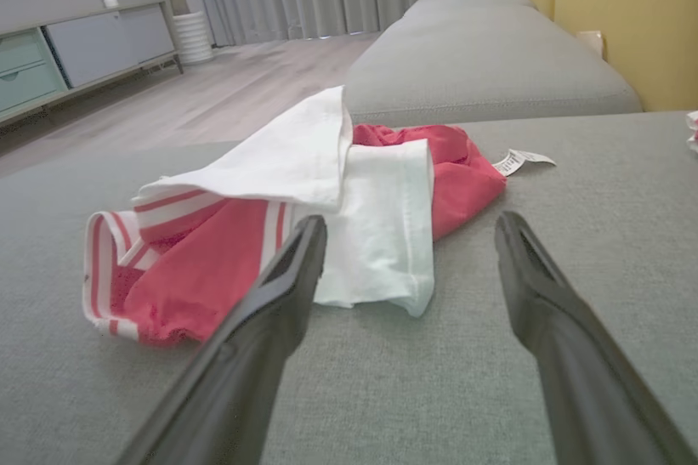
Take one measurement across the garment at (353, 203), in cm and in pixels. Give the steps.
Physical size ≈ 26.5 cm
Endpoints: (87, 234), (503, 187)
Size in pixels = √((503 − 87)² + (234 − 187)²) = 419 px
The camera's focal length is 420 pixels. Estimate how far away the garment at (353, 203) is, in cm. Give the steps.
Depth = focal length × physical size ÷ size in pixels = 420 × 26.5 ÷ 419 = 26.6 cm
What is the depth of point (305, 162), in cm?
25.3
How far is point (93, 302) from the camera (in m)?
0.23
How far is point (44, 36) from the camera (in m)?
1.97
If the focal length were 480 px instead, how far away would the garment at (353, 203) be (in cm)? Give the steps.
Depth = focal length × physical size ÷ size in pixels = 480 × 26.5 ÷ 419 = 30.4 cm
